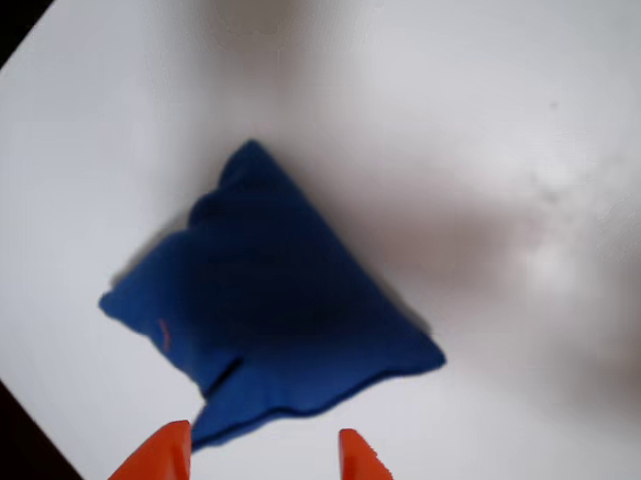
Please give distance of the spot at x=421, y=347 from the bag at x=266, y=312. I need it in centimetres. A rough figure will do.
6 centimetres
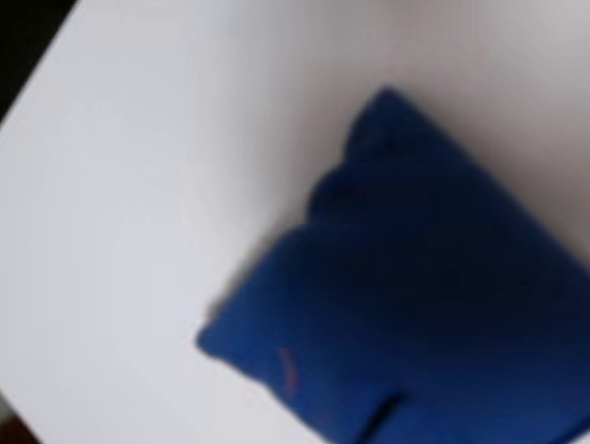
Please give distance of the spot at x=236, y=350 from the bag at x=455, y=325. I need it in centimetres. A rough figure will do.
8 centimetres
